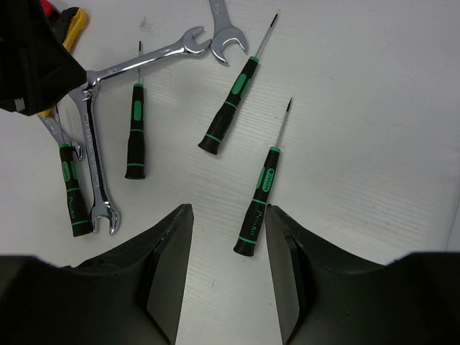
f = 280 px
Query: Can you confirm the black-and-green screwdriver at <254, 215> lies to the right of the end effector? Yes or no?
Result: Yes.
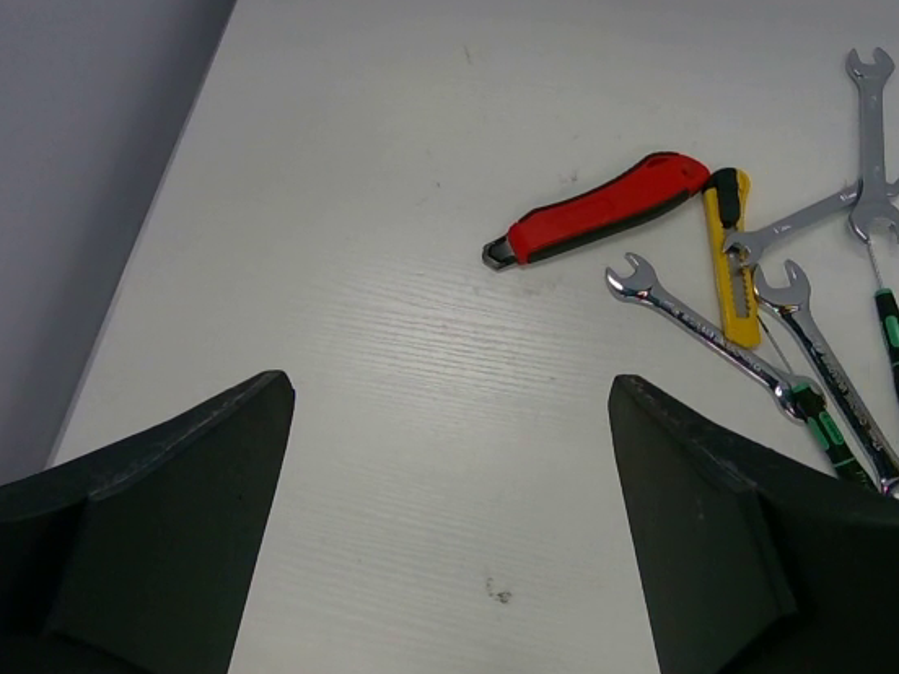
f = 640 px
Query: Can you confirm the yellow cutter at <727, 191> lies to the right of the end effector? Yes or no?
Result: Yes.
